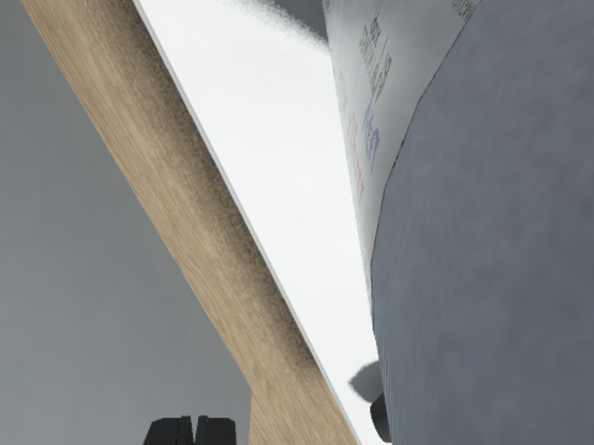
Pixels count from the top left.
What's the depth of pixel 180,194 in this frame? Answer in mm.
901
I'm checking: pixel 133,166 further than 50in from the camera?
Nope.
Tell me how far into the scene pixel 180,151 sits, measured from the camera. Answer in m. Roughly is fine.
0.87
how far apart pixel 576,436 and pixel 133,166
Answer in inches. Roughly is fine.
35
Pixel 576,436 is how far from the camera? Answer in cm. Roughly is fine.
2
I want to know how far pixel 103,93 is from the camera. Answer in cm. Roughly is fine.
82
